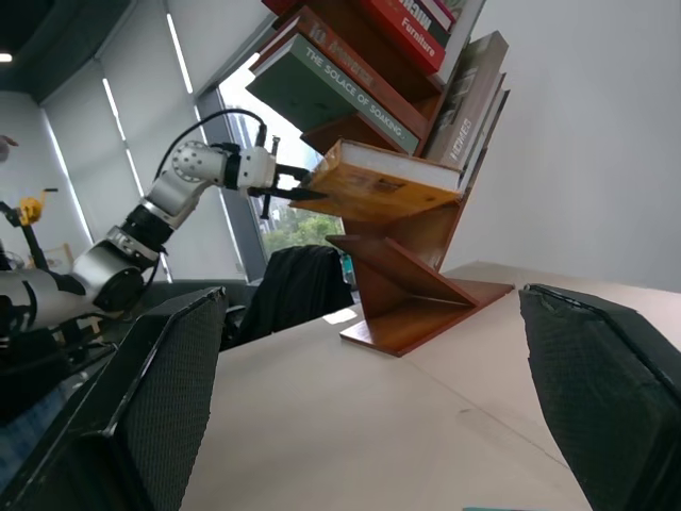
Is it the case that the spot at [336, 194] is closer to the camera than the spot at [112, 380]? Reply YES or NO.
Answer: NO
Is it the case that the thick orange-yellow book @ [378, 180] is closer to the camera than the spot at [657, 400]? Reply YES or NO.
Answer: NO
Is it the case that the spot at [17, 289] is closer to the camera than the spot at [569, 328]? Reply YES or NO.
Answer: NO
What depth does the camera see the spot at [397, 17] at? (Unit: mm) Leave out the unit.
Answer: 527
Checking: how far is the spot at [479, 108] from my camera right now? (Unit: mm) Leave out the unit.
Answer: 601
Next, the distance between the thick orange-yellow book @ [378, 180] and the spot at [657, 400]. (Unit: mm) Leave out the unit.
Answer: 481
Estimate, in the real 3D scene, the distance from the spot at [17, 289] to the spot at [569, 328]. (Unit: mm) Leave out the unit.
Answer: 542
